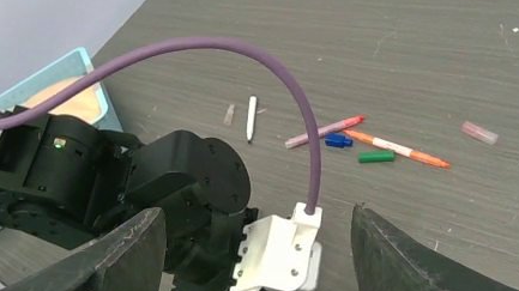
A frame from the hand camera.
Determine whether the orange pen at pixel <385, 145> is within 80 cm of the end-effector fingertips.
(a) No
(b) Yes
b
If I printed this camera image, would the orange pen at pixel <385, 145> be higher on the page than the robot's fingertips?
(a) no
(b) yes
b
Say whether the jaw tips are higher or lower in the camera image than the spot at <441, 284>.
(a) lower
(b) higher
b
